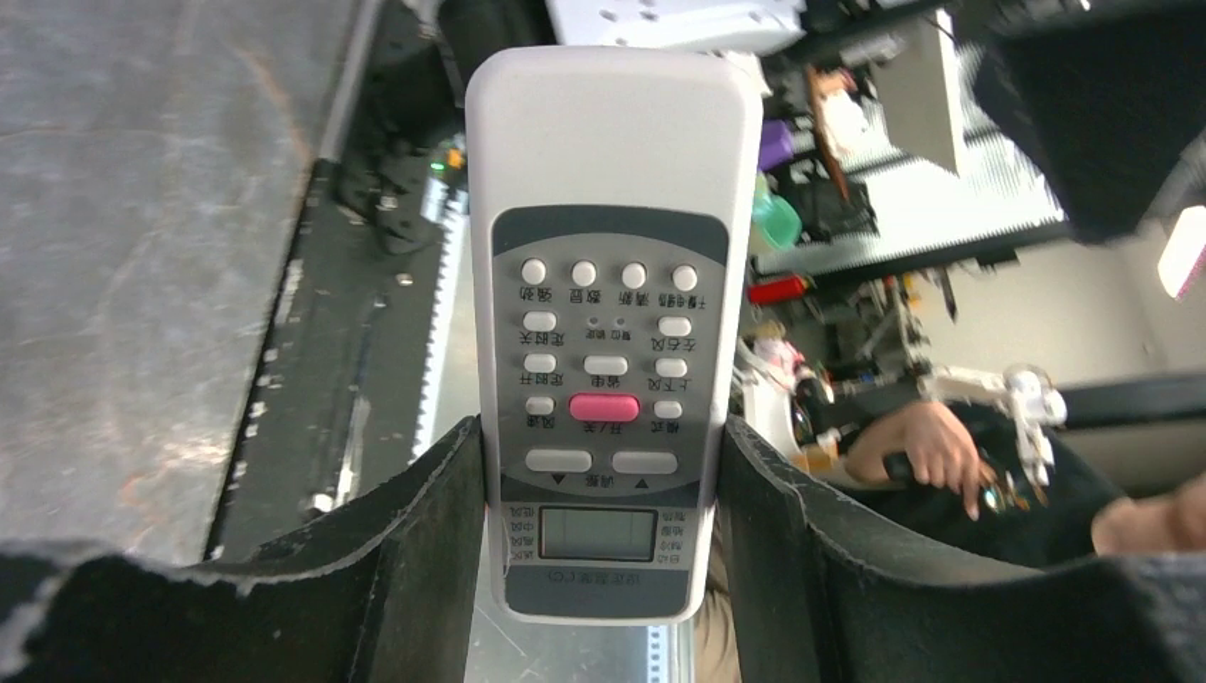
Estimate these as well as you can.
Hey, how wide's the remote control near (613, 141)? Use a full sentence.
The remote control near (613, 141) is approximately 5.2 centimetres in width.
